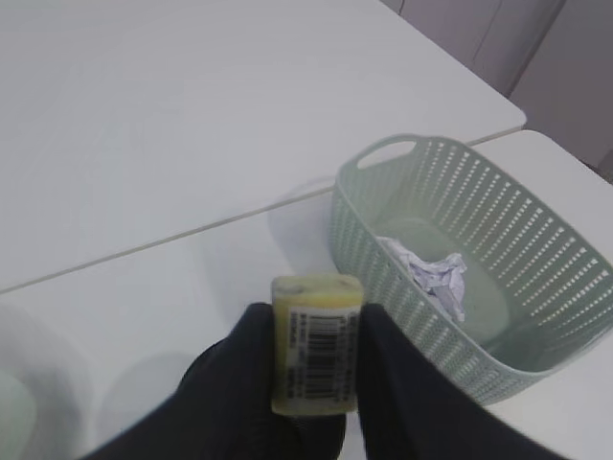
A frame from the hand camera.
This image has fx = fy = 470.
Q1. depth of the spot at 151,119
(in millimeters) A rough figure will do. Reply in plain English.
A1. Approximately 518 mm.

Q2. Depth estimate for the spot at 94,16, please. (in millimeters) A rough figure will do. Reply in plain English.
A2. Close to 643 mm.

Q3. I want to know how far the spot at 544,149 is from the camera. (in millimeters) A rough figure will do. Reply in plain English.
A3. Approximately 602 mm.

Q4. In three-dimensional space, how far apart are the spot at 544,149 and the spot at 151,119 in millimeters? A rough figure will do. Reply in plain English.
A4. Somewhere around 479 mm.

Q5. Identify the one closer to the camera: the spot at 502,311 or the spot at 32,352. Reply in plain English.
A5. The closer one is the spot at 32,352.

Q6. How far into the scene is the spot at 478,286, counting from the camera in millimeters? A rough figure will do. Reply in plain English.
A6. About 429 mm from the camera.

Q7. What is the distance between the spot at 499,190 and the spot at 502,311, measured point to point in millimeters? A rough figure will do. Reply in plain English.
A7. They're about 106 mm apart.

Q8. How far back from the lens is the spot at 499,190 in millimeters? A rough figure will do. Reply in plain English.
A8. The camera is 413 mm from the spot at 499,190.

